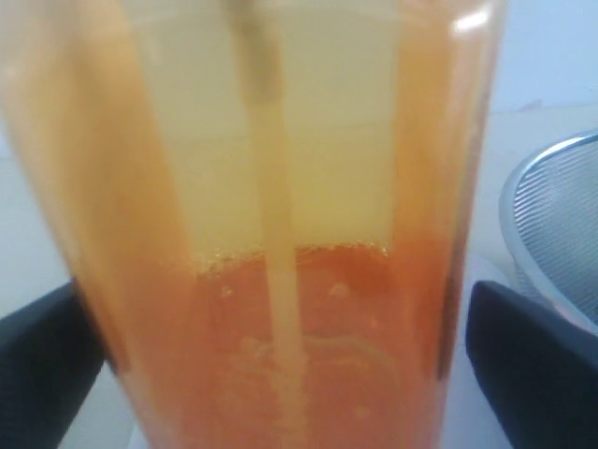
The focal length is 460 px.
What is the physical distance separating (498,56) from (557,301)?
1.079ft

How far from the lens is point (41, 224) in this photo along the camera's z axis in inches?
15.62

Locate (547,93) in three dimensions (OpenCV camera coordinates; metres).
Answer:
(0.250, -0.111, 0.465)

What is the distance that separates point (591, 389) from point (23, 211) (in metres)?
0.452

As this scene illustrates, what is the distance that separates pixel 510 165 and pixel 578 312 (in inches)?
10.11

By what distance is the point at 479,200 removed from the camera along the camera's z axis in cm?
35.7

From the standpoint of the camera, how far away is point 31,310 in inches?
3.80

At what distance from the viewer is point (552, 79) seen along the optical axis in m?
0.456

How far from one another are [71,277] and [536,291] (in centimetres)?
30.0

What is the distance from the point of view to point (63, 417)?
101mm

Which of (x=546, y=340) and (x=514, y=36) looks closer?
(x=546, y=340)

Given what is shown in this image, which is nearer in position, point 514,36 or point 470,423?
point 470,423

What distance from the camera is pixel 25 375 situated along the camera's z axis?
8.6cm

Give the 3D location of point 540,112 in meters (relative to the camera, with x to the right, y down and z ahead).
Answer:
(0.248, -0.093, 0.473)

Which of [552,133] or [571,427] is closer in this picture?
[571,427]

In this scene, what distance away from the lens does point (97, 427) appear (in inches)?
9.07

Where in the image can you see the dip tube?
[275,234]

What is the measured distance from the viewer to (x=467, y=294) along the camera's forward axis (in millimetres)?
280
